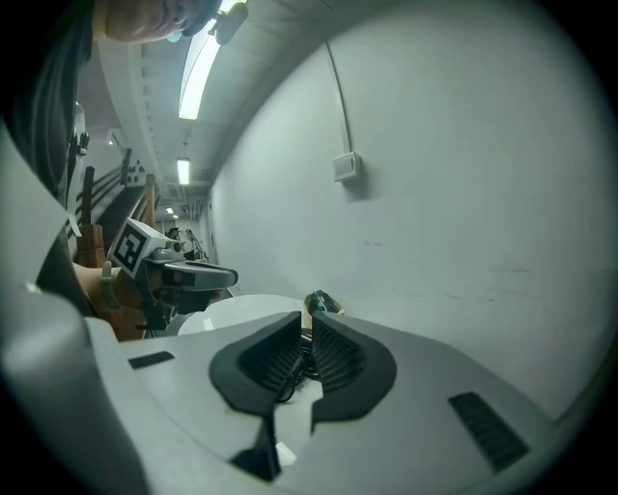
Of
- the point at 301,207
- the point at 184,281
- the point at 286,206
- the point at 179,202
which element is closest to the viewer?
the point at 184,281

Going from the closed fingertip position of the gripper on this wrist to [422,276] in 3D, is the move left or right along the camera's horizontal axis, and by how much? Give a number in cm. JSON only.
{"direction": "right", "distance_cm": 34.1}

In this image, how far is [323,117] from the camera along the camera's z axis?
0.538 metres

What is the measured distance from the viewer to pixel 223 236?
2300 mm

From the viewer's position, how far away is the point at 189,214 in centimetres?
405.3

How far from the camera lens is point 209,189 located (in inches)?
126.81

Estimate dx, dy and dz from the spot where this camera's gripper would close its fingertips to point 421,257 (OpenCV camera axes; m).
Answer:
(0.333, -0.014, 0.250)

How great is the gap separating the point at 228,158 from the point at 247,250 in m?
1.469

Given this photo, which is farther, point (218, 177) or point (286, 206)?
point (218, 177)

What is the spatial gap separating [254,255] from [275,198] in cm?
61.4

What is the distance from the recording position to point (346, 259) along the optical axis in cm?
55.7

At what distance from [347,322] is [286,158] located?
889 mm

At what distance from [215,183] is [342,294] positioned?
10.598ft

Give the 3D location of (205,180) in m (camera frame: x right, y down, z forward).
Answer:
(-2.598, -1.613, 3.080)

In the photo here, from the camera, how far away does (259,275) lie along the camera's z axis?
1.243m

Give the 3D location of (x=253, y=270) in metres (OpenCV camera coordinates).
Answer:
(-0.521, 0.251, 1.339)

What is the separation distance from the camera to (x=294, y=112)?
67.1 cm

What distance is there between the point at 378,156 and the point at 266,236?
0.866 m

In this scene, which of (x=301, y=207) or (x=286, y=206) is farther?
(x=286, y=206)

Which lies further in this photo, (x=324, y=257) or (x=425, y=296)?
(x=324, y=257)

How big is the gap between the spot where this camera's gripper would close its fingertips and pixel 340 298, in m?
0.542

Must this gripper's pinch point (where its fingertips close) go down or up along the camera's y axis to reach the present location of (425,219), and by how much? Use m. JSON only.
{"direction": "up", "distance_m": 0.120}

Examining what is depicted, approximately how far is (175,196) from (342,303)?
17.133ft

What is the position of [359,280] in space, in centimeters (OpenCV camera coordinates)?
(19.5, 13.8, 52.2)

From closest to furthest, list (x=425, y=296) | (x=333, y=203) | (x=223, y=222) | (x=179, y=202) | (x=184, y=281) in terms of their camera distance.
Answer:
1. (x=184, y=281)
2. (x=425, y=296)
3. (x=333, y=203)
4. (x=223, y=222)
5. (x=179, y=202)

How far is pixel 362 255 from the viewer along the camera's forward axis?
0.503 metres

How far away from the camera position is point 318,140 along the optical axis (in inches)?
22.94
